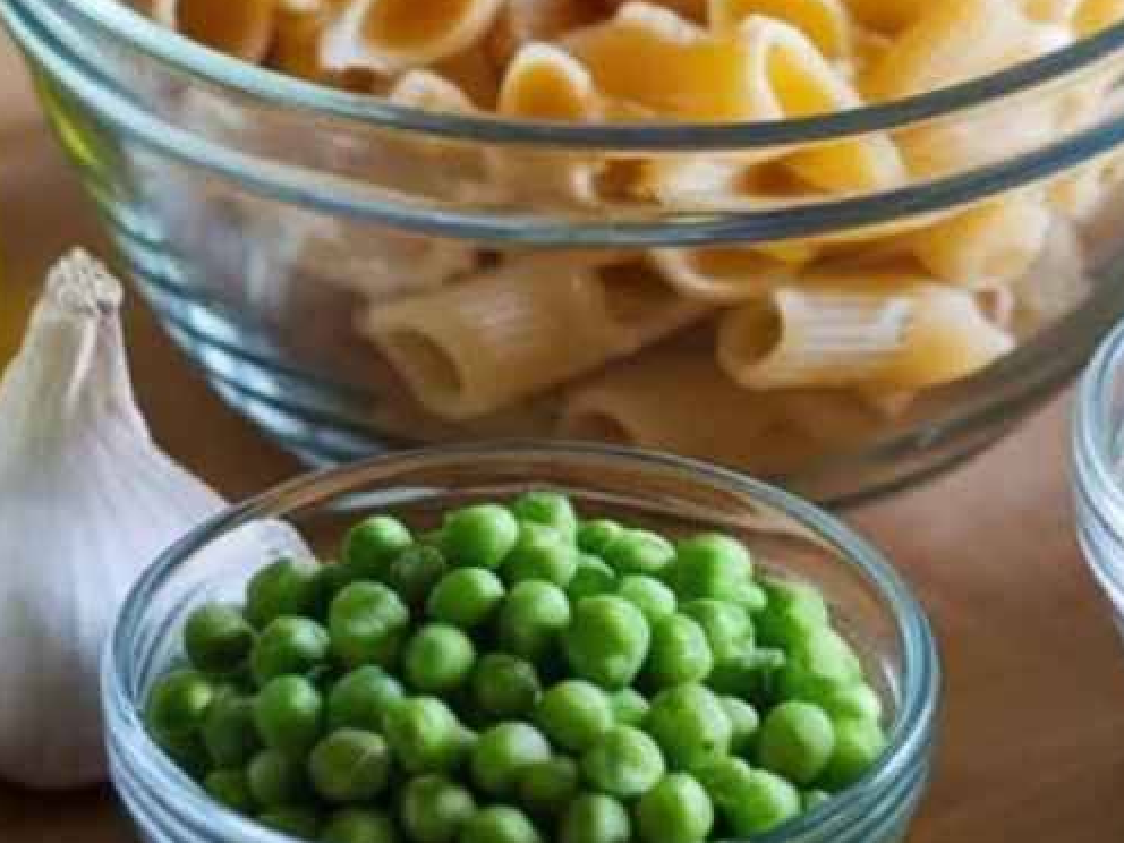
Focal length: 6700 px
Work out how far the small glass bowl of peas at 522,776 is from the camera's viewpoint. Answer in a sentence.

The camera is separated from the small glass bowl of peas at 522,776 by 85.1 cm.

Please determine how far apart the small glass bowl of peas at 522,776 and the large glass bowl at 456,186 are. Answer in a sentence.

The real-world distance between the small glass bowl of peas at 522,776 and the large glass bowl at 456,186 is approximately 11.1 cm.

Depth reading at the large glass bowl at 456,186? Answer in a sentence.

Looking through the camera, the large glass bowl at 456,186 is about 93.0 cm away.

